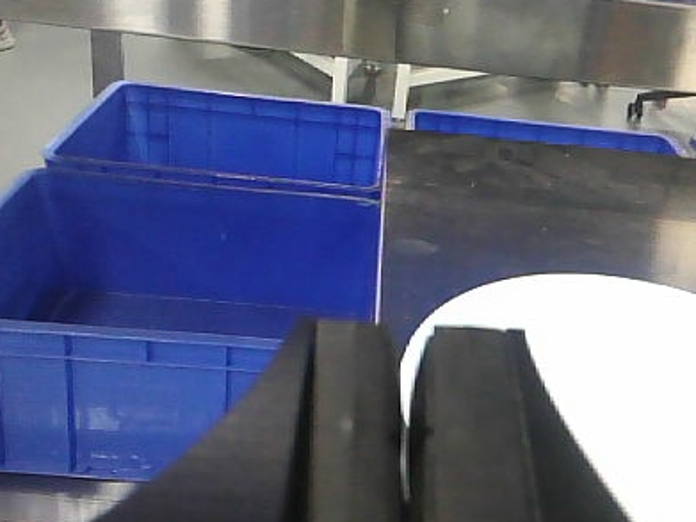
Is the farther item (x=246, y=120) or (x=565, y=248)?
(x=246, y=120)

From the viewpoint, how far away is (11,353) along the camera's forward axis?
0.799 metres

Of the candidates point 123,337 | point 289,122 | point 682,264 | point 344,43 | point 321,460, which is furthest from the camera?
point 289,122

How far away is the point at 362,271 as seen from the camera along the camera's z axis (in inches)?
43.91

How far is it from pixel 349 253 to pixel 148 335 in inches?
14.71

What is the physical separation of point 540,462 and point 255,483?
0.090 ft

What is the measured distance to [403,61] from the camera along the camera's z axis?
579 mm

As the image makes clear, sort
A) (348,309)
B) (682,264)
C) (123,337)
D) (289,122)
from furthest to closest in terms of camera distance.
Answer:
(289,122) > (348,309) > (123,337) > (682,264)

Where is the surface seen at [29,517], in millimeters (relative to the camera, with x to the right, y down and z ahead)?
(-280, 225, 817)

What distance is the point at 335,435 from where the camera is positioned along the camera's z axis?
93 millimetres

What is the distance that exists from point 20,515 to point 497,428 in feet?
2.668

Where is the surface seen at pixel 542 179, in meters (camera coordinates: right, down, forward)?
(0.121, -0.051, 0.543)

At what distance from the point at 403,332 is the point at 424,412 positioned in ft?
0.974

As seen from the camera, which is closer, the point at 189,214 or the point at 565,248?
the point at 565,248

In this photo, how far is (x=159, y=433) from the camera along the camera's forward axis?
84.0 cm

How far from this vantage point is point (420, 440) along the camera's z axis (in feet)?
0.296

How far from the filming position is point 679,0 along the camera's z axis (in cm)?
57.3

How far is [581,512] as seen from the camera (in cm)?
8.0

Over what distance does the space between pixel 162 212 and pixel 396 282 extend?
717 millimetres

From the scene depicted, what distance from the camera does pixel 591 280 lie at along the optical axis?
1.262 feet

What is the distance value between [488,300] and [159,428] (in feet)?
1.767

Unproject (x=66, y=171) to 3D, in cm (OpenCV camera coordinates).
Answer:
(-33.7, -10.8, 107.1)

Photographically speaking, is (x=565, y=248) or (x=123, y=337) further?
(x=123, y=337)
